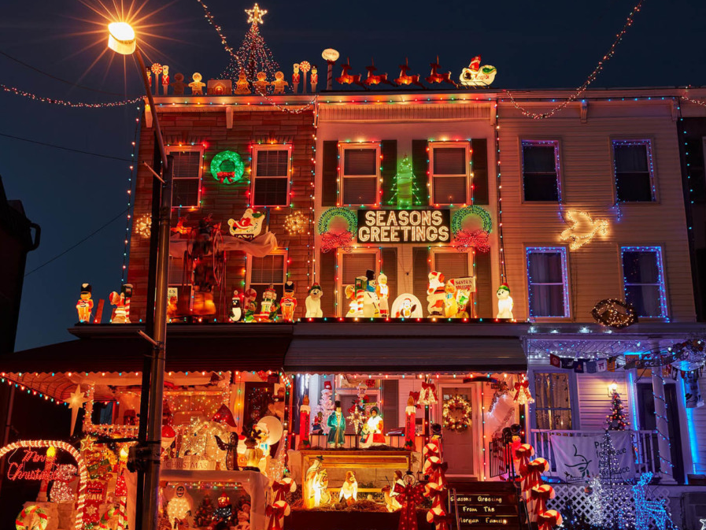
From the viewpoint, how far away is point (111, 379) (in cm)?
1979

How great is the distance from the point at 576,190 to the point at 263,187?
8.52 meters

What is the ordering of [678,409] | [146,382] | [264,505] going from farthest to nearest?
[678,409], [264,505], [146,382]

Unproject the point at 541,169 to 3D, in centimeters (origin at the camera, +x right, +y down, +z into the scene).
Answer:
(515, -261, 2182)

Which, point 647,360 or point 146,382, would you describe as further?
point 647,360

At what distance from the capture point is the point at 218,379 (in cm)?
2002

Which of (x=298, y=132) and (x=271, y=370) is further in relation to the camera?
(x=298, y=132)

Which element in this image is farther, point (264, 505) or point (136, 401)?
point (136, 401)

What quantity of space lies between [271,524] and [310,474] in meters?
2.47

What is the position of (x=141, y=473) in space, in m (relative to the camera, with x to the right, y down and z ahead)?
(-2.65, 2.61, 10.03)

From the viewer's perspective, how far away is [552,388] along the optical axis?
20.7 meters

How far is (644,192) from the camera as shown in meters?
21.5

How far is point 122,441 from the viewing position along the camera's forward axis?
9.99m

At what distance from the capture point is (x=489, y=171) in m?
21.5

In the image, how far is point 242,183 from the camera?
72.4 feet

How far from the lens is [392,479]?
730 inches

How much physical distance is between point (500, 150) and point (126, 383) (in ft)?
38.0

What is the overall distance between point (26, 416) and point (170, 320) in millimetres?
6452

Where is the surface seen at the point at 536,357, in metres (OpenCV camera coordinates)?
(4.68, 2.37, 20.34)

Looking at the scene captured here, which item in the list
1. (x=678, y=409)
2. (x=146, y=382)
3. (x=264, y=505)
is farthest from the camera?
(x=678, y=409)

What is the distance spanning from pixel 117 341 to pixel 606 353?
11.9m

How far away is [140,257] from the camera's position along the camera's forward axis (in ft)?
70.5

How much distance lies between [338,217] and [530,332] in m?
5.88
